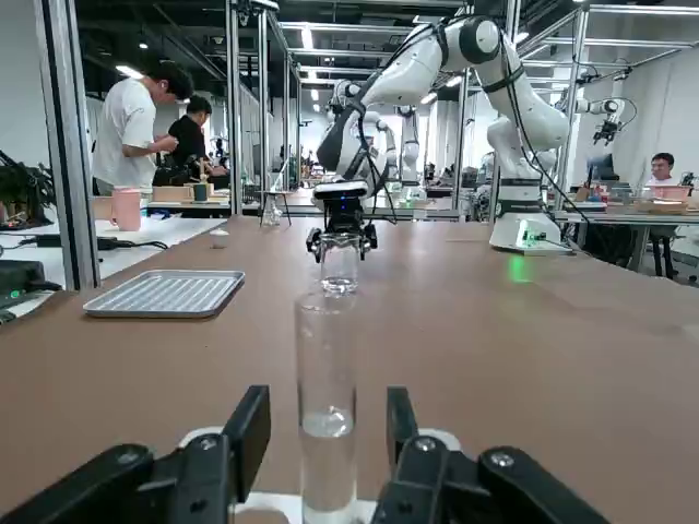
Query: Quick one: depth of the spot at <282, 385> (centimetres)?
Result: 43.1
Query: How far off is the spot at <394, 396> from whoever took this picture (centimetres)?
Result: 13.8
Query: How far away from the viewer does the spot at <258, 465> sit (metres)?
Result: 0.134
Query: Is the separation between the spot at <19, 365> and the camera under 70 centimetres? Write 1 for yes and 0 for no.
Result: 1
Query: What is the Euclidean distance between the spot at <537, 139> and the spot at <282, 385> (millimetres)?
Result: 1009
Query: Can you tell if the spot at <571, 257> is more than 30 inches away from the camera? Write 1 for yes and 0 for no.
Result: 1
